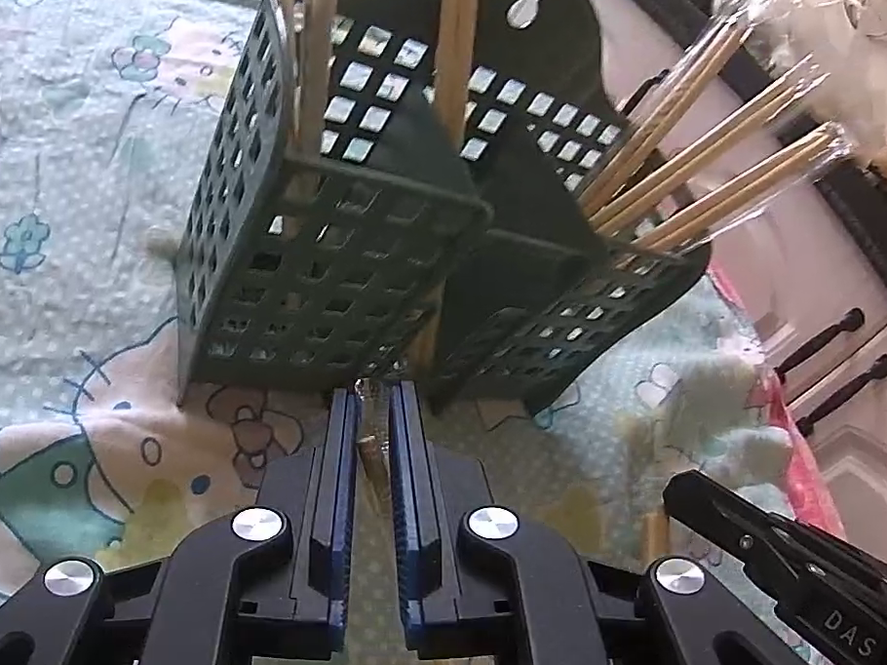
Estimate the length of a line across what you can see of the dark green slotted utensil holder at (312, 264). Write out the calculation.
True size ≈ 11.8 cm
Opposite edges: (276, 388), (387, 73)
Size in the image = sqrt((387 - 276)^2 + (388 - 73)^2) = 334 px
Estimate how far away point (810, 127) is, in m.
0.477
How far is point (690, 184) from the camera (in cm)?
21.9
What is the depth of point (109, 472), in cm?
16.3
